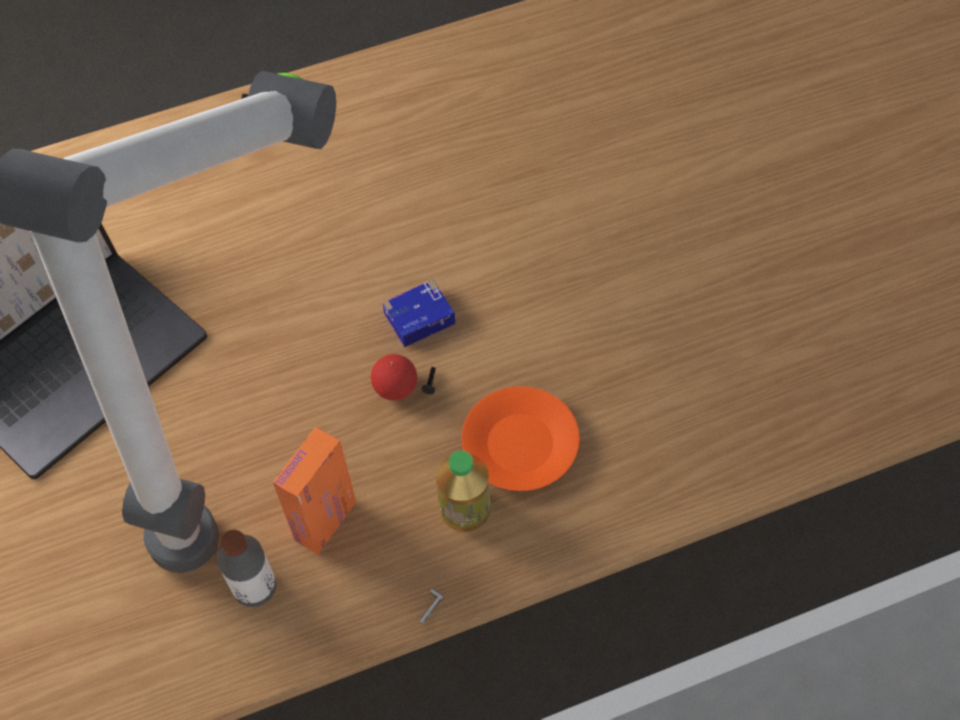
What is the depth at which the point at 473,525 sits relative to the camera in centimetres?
173.1

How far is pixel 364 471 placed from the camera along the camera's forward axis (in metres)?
1.795

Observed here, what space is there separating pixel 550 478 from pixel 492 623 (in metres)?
0.645

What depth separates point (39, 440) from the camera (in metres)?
1.821

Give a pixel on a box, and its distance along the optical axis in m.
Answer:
[419, 313], 1.889 m

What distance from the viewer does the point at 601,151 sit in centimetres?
207.4

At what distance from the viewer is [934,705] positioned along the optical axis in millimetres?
1579

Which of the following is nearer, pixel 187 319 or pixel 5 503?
pixel 5 503

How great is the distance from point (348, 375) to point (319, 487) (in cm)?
28.2

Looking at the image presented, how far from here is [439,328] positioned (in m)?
1.901

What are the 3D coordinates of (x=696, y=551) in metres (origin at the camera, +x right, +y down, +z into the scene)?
(0.394, 0.348, 2.382)

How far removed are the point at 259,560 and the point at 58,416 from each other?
16.70 inches

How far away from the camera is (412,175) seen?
2060mm

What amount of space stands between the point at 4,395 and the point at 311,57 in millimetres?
1431

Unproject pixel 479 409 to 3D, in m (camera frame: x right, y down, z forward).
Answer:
(-0.001, 0.069, 1.819)

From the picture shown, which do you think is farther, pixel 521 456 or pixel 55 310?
pixel 55 310

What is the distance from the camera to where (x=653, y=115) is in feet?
6.920

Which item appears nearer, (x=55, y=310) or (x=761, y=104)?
(x=55, y=310)
